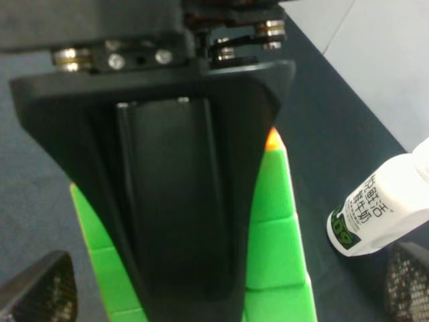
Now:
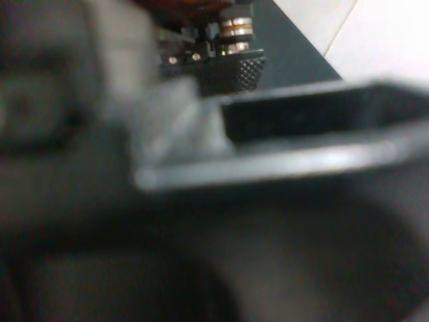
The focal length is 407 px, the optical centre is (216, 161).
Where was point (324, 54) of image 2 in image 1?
[323, 53]
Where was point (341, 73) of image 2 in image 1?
[340, 70]
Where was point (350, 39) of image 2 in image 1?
[348, 39]
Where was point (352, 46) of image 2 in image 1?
[350, 45]
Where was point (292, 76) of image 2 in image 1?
[294, 73]
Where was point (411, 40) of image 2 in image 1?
[402, 40]
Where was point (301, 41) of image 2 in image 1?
[303, 40]
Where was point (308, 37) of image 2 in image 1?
[309, 36]
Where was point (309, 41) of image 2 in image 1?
[310, 40]
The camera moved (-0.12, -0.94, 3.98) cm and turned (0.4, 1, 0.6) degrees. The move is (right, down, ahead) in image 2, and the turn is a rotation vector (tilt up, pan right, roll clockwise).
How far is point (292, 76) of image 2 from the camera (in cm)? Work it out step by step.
Match in image 1: (294, 73)
Lens distortion: small
With the camera's turn undone = (294, 73) rotated by (-0.4, -1, -0.6) degrees = (286, 75)
Shift in x = 286 - 292 = -6 px, too small to triangulate
Depth ≈ 48.1 cm
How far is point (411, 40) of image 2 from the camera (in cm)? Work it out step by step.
Match in image 1: (402, 40)
Lens distortion: small
With the camera's turn undone = (402, 40) rotated by (-0.4, -1, -0.6) degrees = (392, 42)
Shift in x = 392 - 411 = -19 px
Pixels from centre = 392 - 216 = 176 px
Depth = (focal length × move right - pixels from centre × move ahead) / shift = (407 × (-0.12) - 176 × 3.98) / (-19) = (-48.84 - 700.48) / (-19) = -749.32 / (-19) = 39.4 cm
